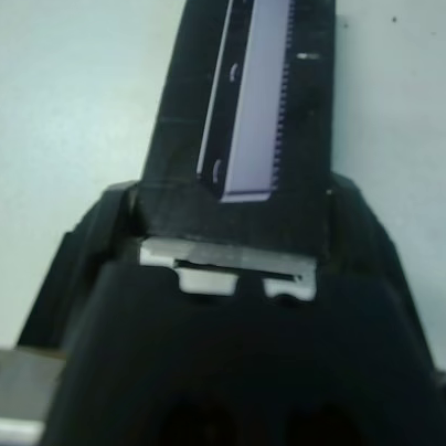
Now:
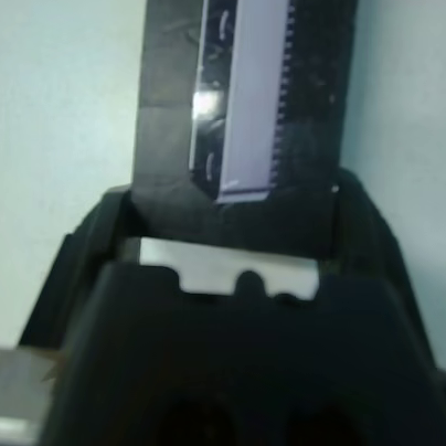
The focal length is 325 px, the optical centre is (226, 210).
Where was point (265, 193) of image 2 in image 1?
moved
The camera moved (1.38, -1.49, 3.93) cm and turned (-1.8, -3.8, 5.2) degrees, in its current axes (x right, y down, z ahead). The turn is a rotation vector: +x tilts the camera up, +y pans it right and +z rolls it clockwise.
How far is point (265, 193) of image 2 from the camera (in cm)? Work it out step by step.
Same point in image 1: it moved, so can't triangulate
Estimated depth ~ 9.1 cm
